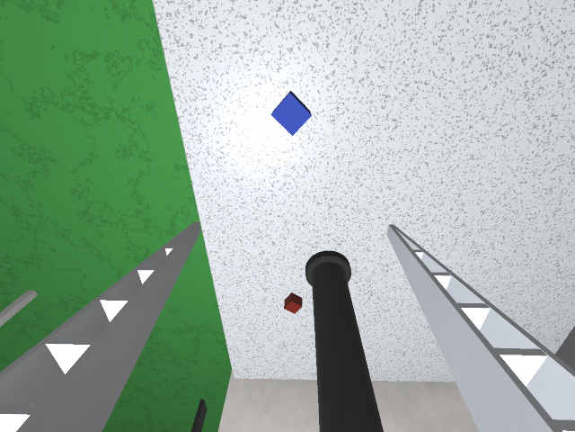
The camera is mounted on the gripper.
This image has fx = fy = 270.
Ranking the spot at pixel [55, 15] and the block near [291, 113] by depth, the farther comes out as the spot at pixel [55, 15].
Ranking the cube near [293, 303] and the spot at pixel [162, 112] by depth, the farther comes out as the spot at pixel [162, 112].
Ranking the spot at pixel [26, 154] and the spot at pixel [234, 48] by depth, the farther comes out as the spot at pixel [26, 154].
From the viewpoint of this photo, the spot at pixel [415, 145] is 42 centimeters away.
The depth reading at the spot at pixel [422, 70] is 37 centimeters.
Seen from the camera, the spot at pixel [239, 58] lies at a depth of 37 centimeters.
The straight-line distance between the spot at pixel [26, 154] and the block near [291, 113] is 162 centimeters.
